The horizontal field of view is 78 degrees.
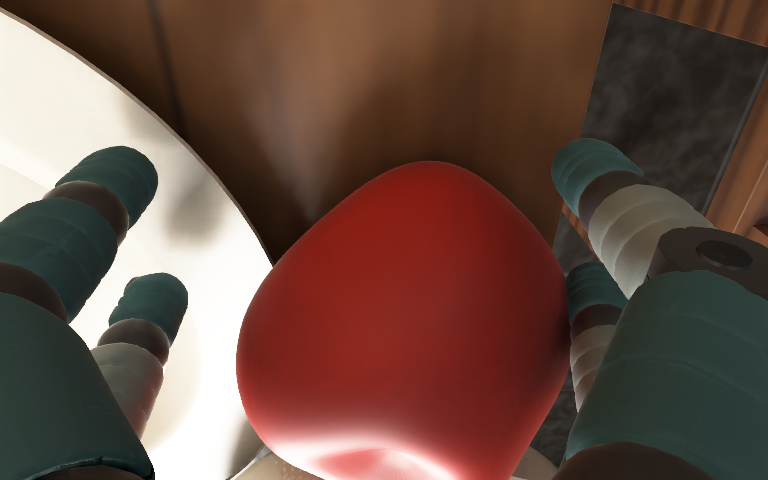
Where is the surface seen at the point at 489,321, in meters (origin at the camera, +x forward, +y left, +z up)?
(0.105, -0.023, -0.018)

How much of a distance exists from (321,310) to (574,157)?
2.68 inches

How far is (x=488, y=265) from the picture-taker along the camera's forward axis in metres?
0.110

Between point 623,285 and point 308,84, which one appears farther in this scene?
point 308,84

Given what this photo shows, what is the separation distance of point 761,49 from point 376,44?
3.778 feet

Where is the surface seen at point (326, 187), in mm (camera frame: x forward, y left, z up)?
(153, 18, 17)

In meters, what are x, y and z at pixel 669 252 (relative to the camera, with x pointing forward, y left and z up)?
(0.073, -0.043, -0.002)

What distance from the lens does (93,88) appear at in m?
0.117

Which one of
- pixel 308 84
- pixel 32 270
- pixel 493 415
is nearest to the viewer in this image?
pixel 32 270

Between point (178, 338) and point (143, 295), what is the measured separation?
5.4 centimetres

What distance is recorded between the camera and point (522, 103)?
0.465 feet

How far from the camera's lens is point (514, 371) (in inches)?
4.29

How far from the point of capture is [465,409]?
0.104 m

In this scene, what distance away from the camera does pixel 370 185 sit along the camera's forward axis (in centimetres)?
12.8

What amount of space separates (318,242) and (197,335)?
7.4 cm

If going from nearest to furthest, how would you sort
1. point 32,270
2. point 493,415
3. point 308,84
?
point 32,270
point 493,415
point 308,84

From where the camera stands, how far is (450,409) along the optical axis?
103mm

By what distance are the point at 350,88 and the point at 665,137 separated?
1106 millimetres

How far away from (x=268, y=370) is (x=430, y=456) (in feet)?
0.135

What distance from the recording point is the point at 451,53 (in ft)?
0.435

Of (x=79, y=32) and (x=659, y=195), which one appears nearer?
(x=659, y=195)

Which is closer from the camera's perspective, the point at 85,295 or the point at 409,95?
the point at 85,295

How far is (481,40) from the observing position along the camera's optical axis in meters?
0.131
